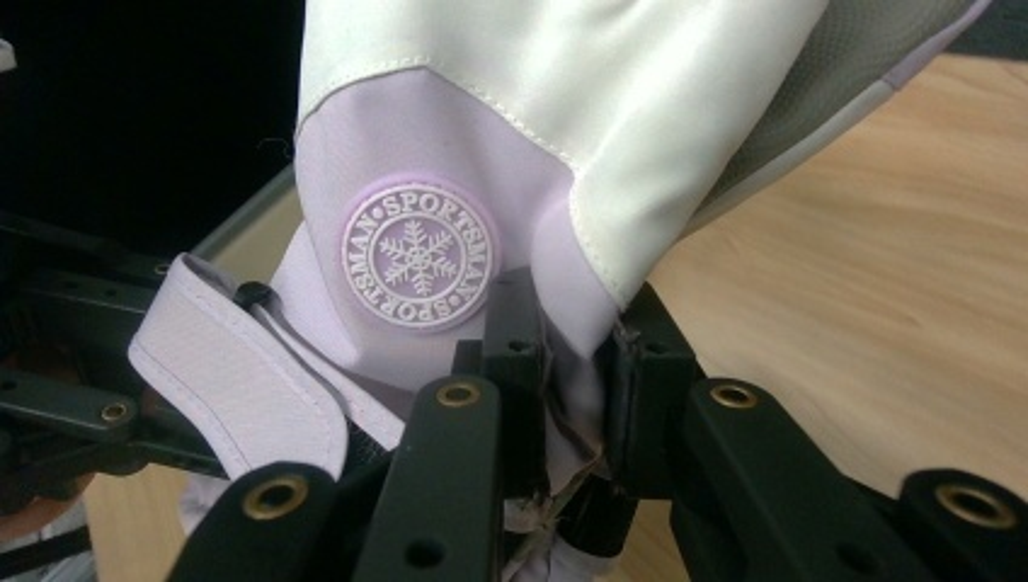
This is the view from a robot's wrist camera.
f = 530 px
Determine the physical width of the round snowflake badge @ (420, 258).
26 mm.
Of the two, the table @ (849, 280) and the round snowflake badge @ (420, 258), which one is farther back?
The table.
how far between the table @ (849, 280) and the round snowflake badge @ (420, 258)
261 mm.
